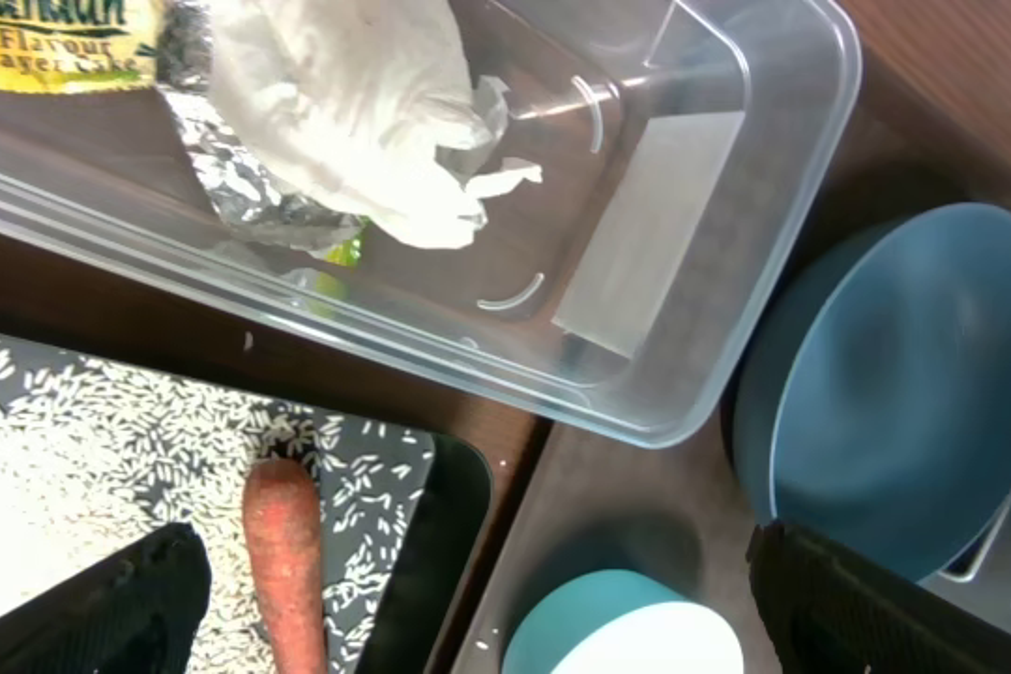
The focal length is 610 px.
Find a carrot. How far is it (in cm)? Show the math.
Pixel: (279, 504)
Endpoints: (251, 569), (320, 565)
Size in the image = sqrt((320 - 251)^2 + (569 - 565)^2) = 69 px
True size: about 2.4 cm
Depth = focal length * true size / size in the image = 610 * 2.4 / 69 = 21.2 cm
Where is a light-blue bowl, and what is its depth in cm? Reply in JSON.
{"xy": [901, 375], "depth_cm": 34.9}
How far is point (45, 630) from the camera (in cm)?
6.3
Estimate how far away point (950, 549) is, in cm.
32.9
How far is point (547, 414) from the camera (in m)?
0.16
